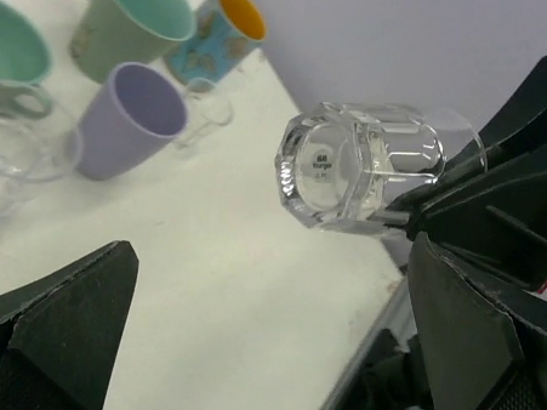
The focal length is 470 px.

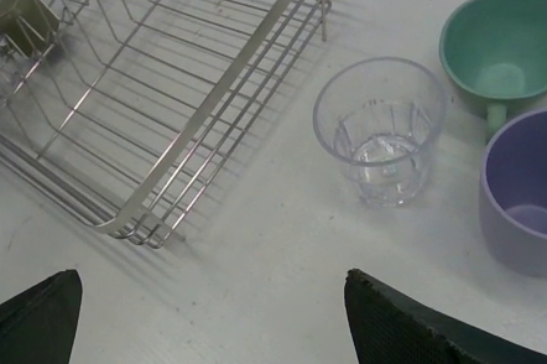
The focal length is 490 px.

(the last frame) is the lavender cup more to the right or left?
Right

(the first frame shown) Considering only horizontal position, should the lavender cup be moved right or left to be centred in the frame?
Right

